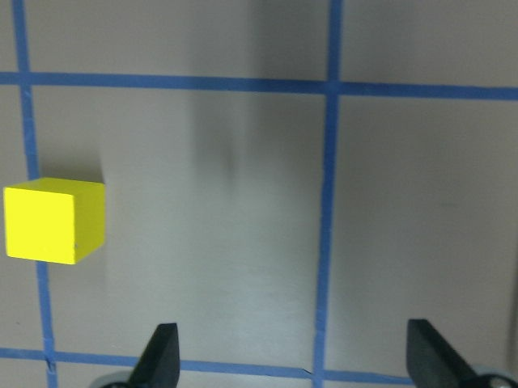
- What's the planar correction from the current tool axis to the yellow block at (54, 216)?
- Approximately 165 mm to the left and 29 mm up.
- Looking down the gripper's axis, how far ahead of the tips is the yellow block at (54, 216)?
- Roughly 117 mm.
